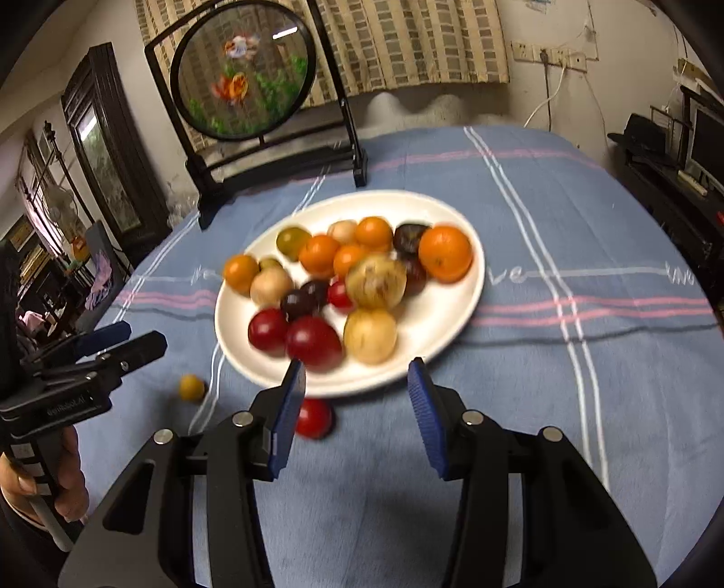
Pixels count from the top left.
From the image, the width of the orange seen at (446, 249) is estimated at 48 mm.
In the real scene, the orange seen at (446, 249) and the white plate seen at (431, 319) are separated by 56 mm, point to point.
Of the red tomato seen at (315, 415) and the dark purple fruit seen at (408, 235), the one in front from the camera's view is the red tomato.
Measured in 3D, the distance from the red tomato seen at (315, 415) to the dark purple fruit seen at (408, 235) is 178 mm.
